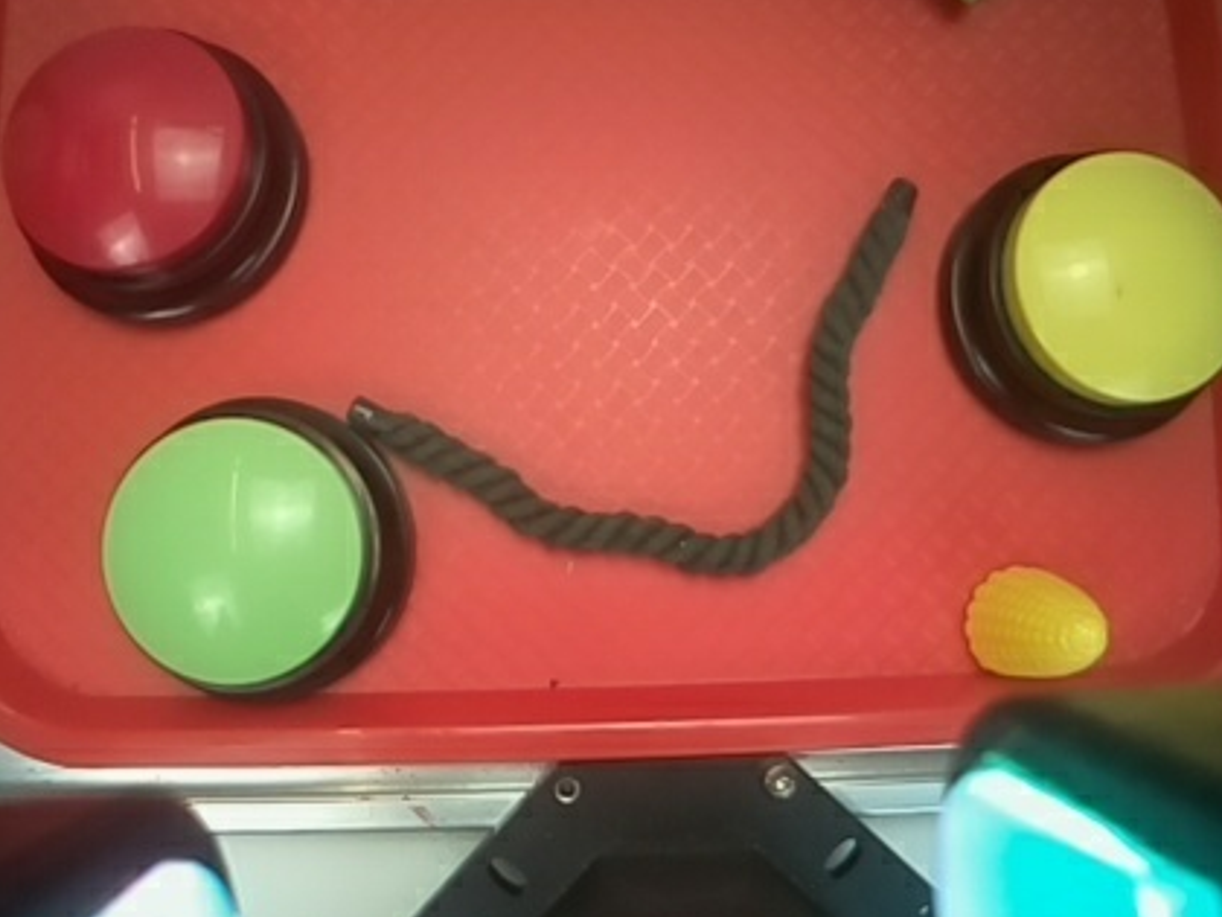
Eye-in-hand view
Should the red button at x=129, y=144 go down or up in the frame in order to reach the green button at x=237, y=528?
down
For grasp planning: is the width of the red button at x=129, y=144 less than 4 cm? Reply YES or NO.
NO
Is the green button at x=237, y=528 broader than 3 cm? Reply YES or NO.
YES
